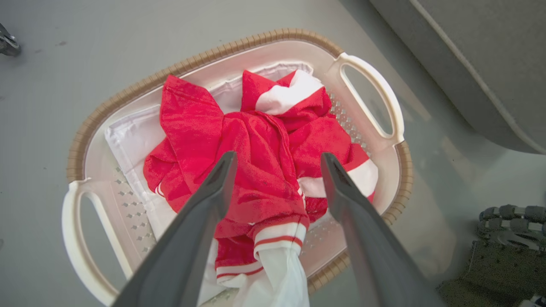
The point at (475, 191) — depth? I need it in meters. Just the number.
0.389
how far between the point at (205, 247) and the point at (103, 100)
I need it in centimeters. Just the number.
37.7
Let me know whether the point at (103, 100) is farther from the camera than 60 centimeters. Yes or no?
No.
